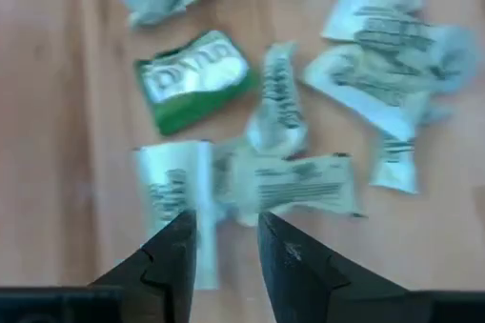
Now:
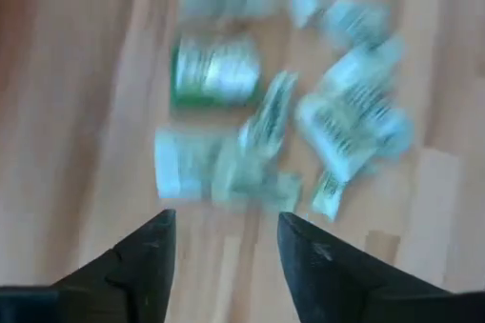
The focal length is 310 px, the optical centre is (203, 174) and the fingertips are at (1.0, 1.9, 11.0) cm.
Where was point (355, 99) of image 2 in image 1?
[376, 38]
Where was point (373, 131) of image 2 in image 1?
[418, 64]
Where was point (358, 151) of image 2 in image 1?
[410, 98]
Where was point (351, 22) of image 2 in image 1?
out of view
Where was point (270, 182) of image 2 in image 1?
[308, 174]
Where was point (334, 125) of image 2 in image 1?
[362, 77]
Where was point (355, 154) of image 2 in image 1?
[407, 103]
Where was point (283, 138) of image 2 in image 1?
[306, 119]
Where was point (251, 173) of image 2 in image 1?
[279, 172]
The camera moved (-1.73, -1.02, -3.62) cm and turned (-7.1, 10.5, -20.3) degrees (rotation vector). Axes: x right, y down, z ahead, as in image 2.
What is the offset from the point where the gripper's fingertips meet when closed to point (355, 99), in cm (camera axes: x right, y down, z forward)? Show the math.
In image 1: (376, 38)
Lens distortion: small
Without the rotation = (376, 38) rotated by (7.1, -10.5, 20.3) degrees = (355, 63)
Parallax in y = 63 - 99 = -36 px
Pixels from centre = 63 - 174 = -111 px
Depth = (focal length * move down - pixels from centre * move ahead) / parallax = (310 * (-1.02) - (-111) * (-3.62)) / (-36) = (-316.2 - 401.82) / (-36) = -718.02 / (-36) = 19.9 cm
Right of the camera ~ 9.9 cm
Down from the camera ~ -4.9 cm
Offset = (right, down, depth) - fingertips = (9.9, -4.9, 19.9) - (1.0, 1.9, 11.0) = (8.9, -6.8, 8.9) cm
If I closed now, would that point be between the fingertips? no
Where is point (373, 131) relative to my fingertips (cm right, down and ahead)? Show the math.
In image 1: (418, 64)
Lens distortion: small
Without the rotation = (418, 64) rotated by (7.1, -10.5, 20.3) degrees = (377, 102)
Parallax in y = 102 - 131 = -29 px
Pixels from centre = 102 - 174 = -72 px
Depth = (focal length * move down - pixels from centre * move ahead) / parallax = (310 * (-1.02) - (-72) * (-3.62)) / (-29) = (-316.2 - 260.64) / (-29) = -576.84 / (-29) = 19.9 cm
Right of the camera ~ 11.1 cm
Down from the camera ~ -2.8 cm
Offset = (right, down, depth) - fingertips = (11.1, -2.8, 19.9) - (1.0, 1.9, 11.0) = (10.1, -4.7, 8.9) cm
If I closed now, would that point be between the fingertips? no
